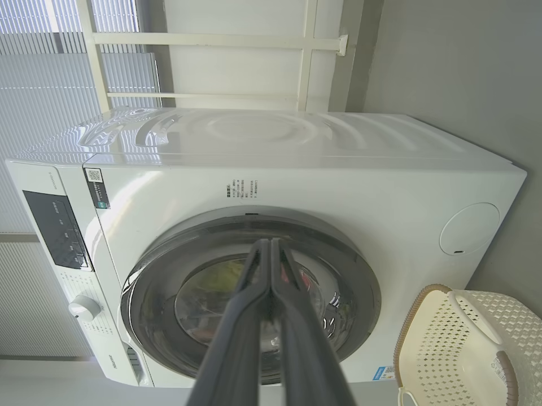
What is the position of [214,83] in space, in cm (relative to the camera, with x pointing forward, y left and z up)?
(104.2, 22.0, 46.2)

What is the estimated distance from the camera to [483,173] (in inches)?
15.61

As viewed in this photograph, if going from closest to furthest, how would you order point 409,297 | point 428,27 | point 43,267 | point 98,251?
1. point 98,251
2. point 409,297
3. point 428,27
4. point 43,267

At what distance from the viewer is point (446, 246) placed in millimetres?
456

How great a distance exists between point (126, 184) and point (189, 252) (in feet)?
0.431

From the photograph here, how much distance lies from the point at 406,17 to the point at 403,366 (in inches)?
33.95

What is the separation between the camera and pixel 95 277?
0.453 m

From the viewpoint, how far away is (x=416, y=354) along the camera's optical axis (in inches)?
21.41

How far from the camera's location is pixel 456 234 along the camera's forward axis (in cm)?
44.7

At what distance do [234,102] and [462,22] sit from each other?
751 mm

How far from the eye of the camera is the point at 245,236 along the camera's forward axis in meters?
0.379

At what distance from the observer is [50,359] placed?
1.640 m

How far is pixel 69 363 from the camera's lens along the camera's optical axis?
1.623 meters

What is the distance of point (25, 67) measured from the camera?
98.2 centimetres

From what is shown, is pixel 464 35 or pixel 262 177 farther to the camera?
pixel 464 35

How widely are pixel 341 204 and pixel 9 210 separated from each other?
5.270ft

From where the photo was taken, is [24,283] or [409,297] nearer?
[409,297]

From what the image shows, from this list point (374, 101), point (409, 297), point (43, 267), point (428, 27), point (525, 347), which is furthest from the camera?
point (43, 267)

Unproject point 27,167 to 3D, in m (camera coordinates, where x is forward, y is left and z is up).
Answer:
(0.357, 0.339, 0.050)

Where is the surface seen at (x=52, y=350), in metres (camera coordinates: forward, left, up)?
(1.636, 1.390, -0.943)

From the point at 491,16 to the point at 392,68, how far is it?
1.125 feet

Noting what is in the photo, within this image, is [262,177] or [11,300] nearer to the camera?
[262,177]

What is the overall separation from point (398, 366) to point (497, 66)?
0.593 metres
